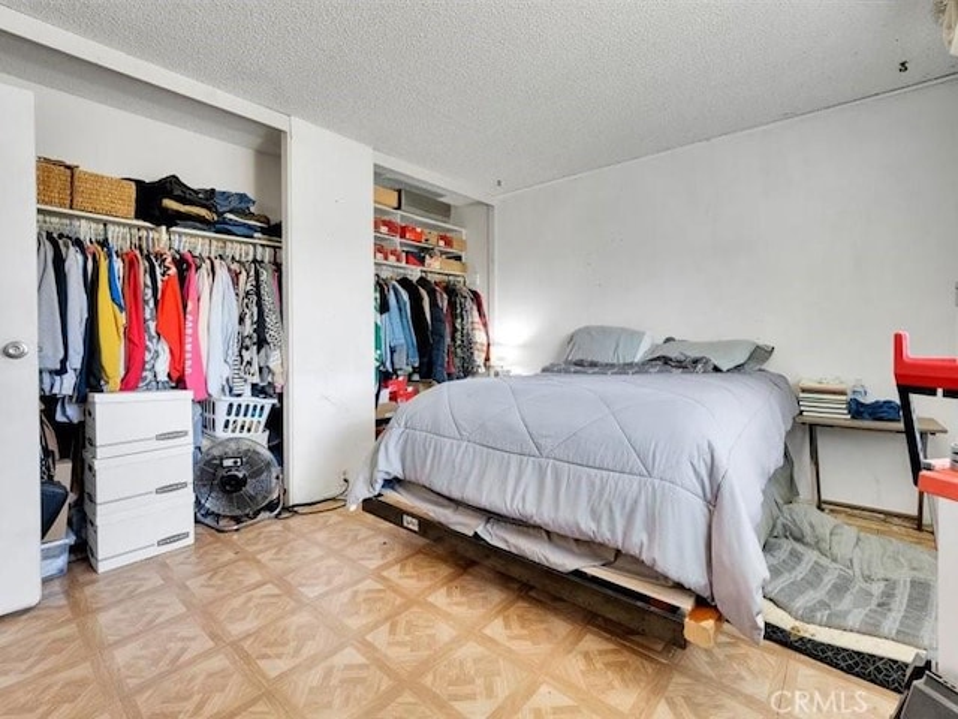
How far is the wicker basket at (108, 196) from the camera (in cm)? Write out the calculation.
Edges: (72, 188), (136, 199)
Physical span ≈ 32.1 cm
Apparent span = √((136 − 72)² + (199 − 188)²) = 65 px
Focal length ≈ 460 px
Distance = focal length × physical span / apparent span = 460 × 32.1 / 65 = 227.2 cm
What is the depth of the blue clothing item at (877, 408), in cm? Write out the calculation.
Edges: (847, 408), (901, 411)
Physical span ≈ 28.4 cm
Apparent span = √((901 − 847)² + (411 − 408)²) = 54 px
Distance = focal length × physical span / apparent span = 460 × 28.4 / 54 = 241.9 cm
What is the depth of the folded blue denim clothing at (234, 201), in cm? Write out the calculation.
Edges: (213, 200), (255, 204)
Physical span ≈ 26.0 cm
Apparent span = √((255 − 213)² + (204 − 200)²) = 42 px
Distance = focal length × physical span / apparent span = 460 × 26.0 / 42 = 284.8 cm
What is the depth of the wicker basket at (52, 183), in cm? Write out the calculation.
Edges: (54, 159), (54, 207)
Physical span ≈ 22.2 cm
Apparent span = 207 − 159 = 48 px
Distance = focal length × physical span / apparent span = 460 × 22.2 / 48 = 212.8 cm
